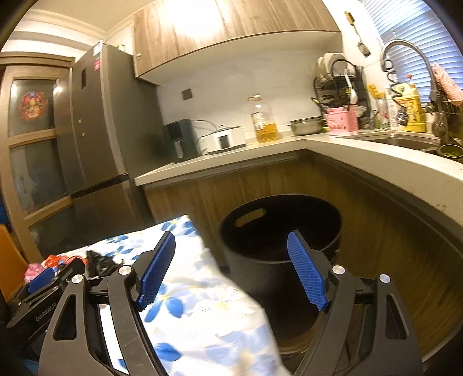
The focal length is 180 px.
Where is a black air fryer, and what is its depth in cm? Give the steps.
Location: (181, 135)
Endpoints: (168, 144), (196, 136)
Size in pixels = sqrt((196 - 168)^2 + (144 - 136)^2) = 29 px
Real size ≈ 21.4 cm
Distance from the camera = focal length * real size / size in pixels = 180 * 21.4 / 29 = 132.8 cm
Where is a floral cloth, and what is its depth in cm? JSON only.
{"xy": [203, 326], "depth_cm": 19.9}
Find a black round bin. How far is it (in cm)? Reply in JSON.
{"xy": [254, 231], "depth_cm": 41.5}
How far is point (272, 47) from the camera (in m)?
1.04
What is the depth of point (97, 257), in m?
0.30
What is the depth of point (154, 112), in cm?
129.2
